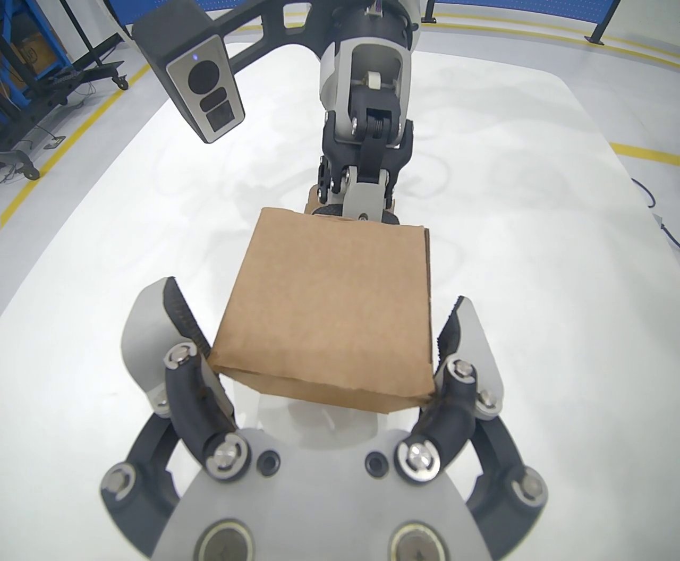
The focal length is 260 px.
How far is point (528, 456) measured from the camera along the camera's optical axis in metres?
0.14

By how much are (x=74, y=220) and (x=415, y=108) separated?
408mm

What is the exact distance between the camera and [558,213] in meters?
0.23

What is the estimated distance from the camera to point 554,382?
15.9 cm

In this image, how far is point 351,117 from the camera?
0.396ft

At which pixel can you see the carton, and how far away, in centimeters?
(329, 314), 9.7 centimeters

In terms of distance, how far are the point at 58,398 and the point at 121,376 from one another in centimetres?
4.6

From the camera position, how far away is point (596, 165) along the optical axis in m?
0.27

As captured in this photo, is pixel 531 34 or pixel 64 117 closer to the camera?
pixel 64 117

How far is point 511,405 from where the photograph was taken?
0.15 meters

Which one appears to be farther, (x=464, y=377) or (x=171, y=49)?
(x=171, y=49)

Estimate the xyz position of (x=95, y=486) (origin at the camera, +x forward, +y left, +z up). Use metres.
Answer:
(0.132, 0.133, -0.117)

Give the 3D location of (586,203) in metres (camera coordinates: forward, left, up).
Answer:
(0.239, -0.265, 0.083)

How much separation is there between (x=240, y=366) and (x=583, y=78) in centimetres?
275.2

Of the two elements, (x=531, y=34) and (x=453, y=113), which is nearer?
(x=453, y=113)

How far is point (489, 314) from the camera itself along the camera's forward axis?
18.3cm

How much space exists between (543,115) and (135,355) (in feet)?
1.63

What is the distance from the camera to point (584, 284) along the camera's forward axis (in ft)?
0.64
